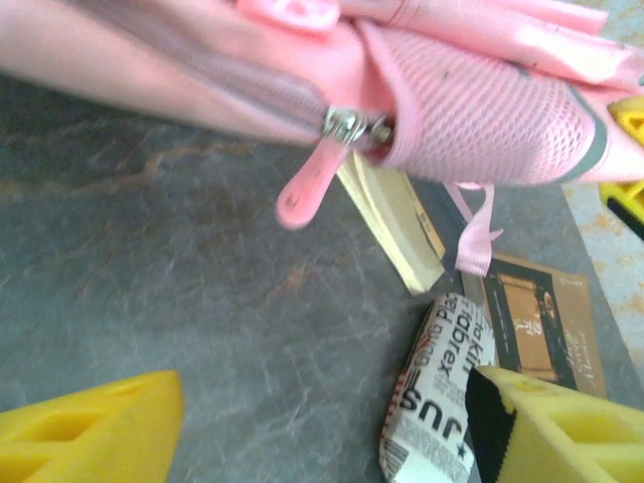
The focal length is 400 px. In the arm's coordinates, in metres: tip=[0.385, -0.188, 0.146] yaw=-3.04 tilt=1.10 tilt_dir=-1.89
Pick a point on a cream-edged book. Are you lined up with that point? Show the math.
Cream-edged book: at (391, 220)
Going straight down, the gripper lands at: (153, 423)
Error right in the image ≈ 0.159 m
Error up in the image ≈ 0.160 m
Image right, in the arm's axes = (cos(yaw), sin(yaw)) = (cos(-3.04), sin(-3.04)) = (-0.995, -0.101)
Image up, in the arm's axes = (-sin(yaw), cos(yaw)) = (0.101, -0.995)
Move = error right × image right + error up × image up = 0.159 × (-0.995, -0.101) + 0.160 × (0.101, -0.995) = (-0.142, -0.175) m
New position = tip + move = (0.385, -0.188) + (-0.142, -0.175) = (0.243, -0.363) m
Length of the move = √((-0.142)² + (-0.175)²) = 0.225 m
Lined up (within 0.02 m)? 0.225 ≥ 0.02, so no
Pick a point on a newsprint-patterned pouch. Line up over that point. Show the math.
Newsprint-patterned pouch: at (437, 393)
Going straight down, the gripper lands at: (153, 423)
Error right in the image ≈ 0.167 m
Error up in the image ≈ 0.022 m
Image right, in the arm's axes = (cos(yaw), sin(yaw)) = (cos(-3.04), sin(-3.04)) = (-0.995, -0.101)
Image up, in the arm's axes = (-sin(yaw), cos(yaw)) = (0.101, -0.995)
Move = error right × image right + error up × image up = 0.167 × (-0.995, -0.101) + 0.022 × (0.101, -0.995) = (-0.164, -0.039) m
New position = tip + move = (0.385, -0.188) + (-0.164, -0.039) = (0.221, -0.227) m
Length of the move = √((-0.164)² + (-0.039)²) = 0.169 m
Already lined up (within 0.02 m)? 0.169 ≥ 0.02, so no
